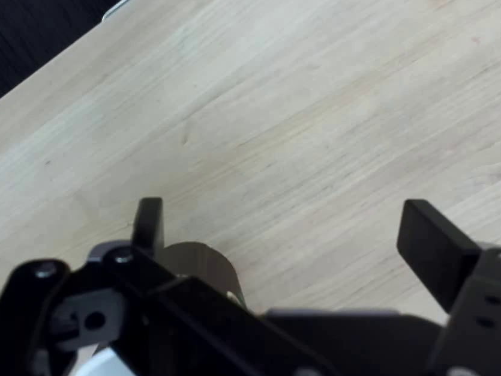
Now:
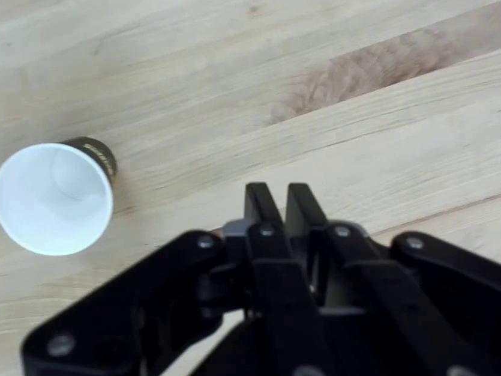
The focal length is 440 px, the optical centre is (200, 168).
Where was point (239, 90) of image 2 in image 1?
[438, 136]
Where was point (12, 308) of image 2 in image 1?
out of view
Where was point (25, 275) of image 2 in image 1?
out of view
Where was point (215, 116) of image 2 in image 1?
[401, 187]
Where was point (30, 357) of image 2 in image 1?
on the gripper
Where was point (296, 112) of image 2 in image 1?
out of view
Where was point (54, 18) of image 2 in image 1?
[108, 104]
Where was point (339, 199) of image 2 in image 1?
out of view
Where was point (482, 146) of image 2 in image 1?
out of view
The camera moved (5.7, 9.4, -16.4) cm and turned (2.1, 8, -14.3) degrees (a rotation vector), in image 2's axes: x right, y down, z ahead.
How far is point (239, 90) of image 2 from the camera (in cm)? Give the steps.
Same point in image 1: (438, 136)
Lens distortion: small
Corrected for the turn = (438, 136) rotated by (-2.1, -8, 14.3) degrees = (363, 202)
Parallax in x = 363 - 239 = 124 px
Pixels from centre = 363 - 200 = 163 px
Depth = (focal length * move right - pixels from centre * move ahead) / parallax = (440 * 5.7 - 163 * (-16.4)) / 124 = (2508 - (-2673.2)) / 124 = 5181.2 / 124 = 41.8 cm
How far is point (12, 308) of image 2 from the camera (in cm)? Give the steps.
Same point in image 1: out of view, so can't triangulate
Depth by eye ~ 47.0 cm
